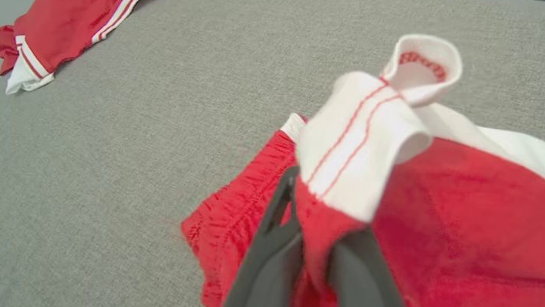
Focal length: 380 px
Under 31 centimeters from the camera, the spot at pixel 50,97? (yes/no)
no

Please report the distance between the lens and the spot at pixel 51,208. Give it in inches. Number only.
12.6

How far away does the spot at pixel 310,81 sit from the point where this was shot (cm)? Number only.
28.6

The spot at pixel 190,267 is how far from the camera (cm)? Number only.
23.9

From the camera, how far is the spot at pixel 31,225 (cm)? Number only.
32.1

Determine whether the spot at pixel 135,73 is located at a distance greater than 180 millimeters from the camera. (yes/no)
yes

